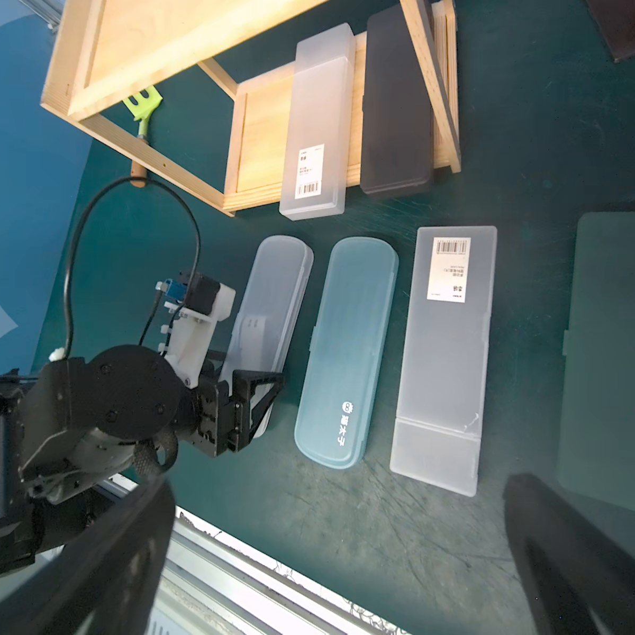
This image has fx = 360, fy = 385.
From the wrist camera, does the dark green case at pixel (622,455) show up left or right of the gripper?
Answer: Pretty sure it's right.
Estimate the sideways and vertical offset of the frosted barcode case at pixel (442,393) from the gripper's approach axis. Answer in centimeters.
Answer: The in-plane displacement from the gripper axis to the frosted barcode case at pixel (442,393) amounts to 9.5 centimeters right and 11.5 centimeters down.
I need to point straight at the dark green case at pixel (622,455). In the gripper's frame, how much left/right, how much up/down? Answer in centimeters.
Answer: To line the gripper up with the dark green case at pixel (622,455) in its own frame, it should move 20.3 centimeters right and 11.4 centimeters down.
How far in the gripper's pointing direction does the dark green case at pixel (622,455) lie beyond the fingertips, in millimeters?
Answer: Around 117 millimeters to go.
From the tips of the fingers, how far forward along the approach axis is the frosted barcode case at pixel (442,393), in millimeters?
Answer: The frosted barcode case at pixel (442,393) is 180 millimeters ahead.
